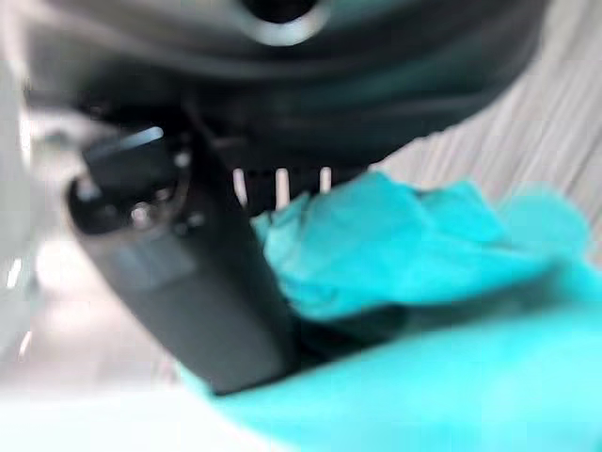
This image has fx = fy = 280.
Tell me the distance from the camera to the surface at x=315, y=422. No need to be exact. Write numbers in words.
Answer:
eighty millimetres
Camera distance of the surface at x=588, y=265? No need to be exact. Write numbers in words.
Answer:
ninety-seven millimetres
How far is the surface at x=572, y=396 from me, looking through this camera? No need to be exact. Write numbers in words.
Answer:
seventy-four millimetres
